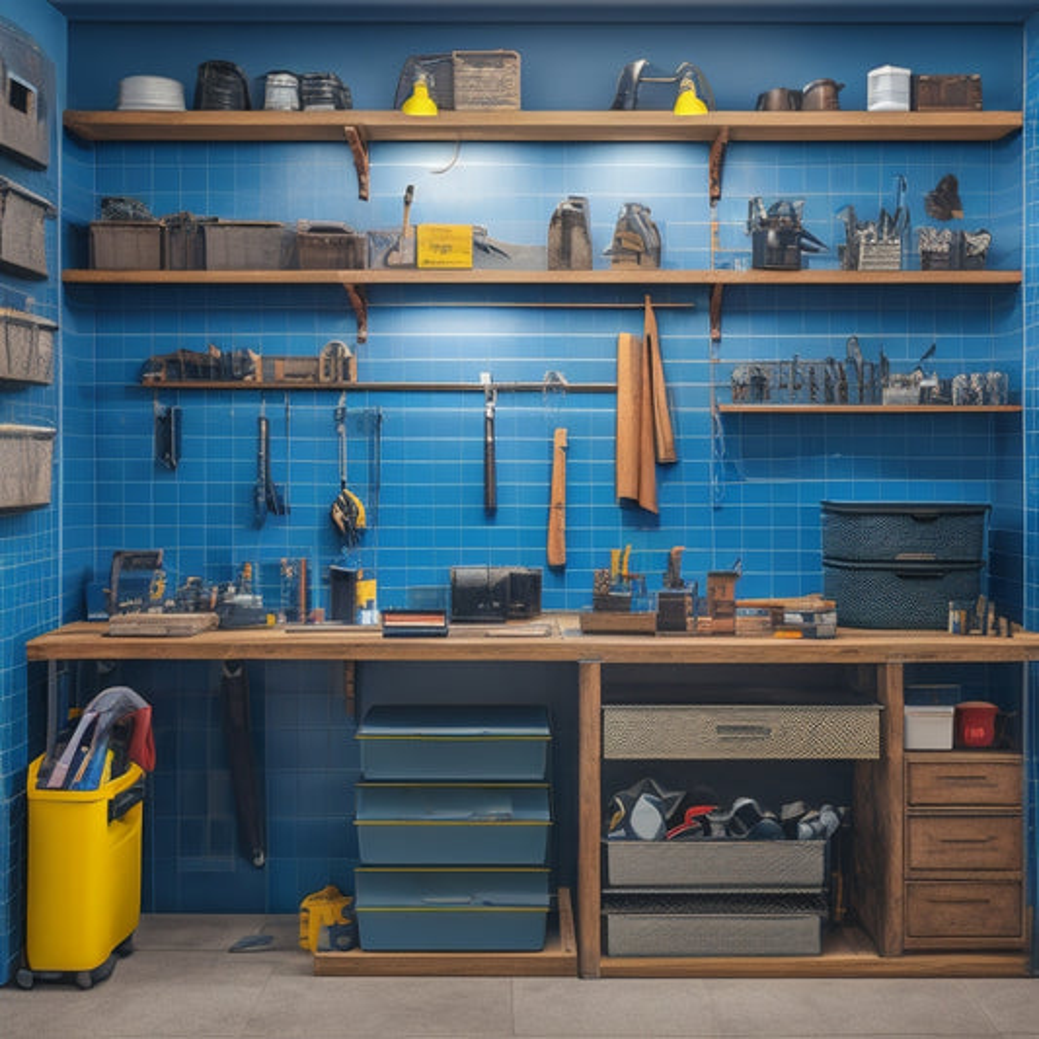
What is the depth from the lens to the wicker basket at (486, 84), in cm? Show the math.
Edges: (452, 80), (521, 80)
True size parallel to the image plane ≈ 24.4 cm
Apparent size = 521 - 452 = 69 px
Focal length ≈ 1250 px
Distance = focal length · true size / apparent size = 1250 · 24.4 / 69 = 442.0 cm
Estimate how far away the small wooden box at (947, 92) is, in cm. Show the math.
Edges: (912, 92), (982, 92)
True size parallel to the image plane ≈ 25.0 cm
Apparent size = 982 - 912 = 70 px
Distance = focal length · true size / apparent size = 1250 · 25.0 / 70 = 446.4 cm
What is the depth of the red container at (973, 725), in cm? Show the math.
Edges: (976, 701), (976, 749)
True size parallel to the image plane ≈ 16.0 cm
Apparent size = 749 - 701 = 48 px
Distance = focal length · true size / apparent size = 1250 · 16.0 / 48 = 416.7 cm
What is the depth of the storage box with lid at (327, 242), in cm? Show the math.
Edges: (295, 246), (367, 246)
True size parallel to the image plane ≈ 26.3 cm
Apparent size = 367 - 295 = 72 px
Distance = focal length · true size / apparent size = 1250 · 26.3 / 72 = 456.6 cm
